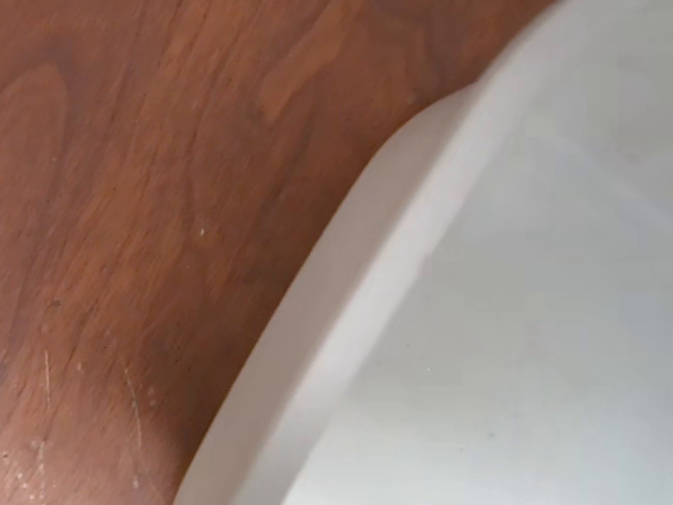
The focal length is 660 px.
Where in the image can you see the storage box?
(299, 359)

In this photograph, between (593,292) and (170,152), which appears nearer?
(170,152)

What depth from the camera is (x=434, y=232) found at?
86mm

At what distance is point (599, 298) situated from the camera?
172 millimetres

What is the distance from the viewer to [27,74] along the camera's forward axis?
12.4cm

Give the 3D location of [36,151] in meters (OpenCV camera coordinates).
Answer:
(-0.062, -0.020, 0.126)

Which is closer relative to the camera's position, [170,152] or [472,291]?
[170,152]

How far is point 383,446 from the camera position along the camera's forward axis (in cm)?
15.7

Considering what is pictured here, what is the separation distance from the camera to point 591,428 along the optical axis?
175 millimetres

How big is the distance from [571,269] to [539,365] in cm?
2.2

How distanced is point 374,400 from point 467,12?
0.272 ft

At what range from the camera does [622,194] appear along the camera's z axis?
0.554ft

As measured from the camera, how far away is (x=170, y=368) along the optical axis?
0.455 feet

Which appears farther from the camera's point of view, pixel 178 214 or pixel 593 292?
pixel 593 292

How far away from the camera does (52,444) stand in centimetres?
13.1

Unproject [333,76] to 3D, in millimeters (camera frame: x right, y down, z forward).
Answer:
(-2, -35, 147)

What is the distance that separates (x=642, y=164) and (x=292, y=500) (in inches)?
4.03

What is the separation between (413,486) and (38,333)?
93 mm
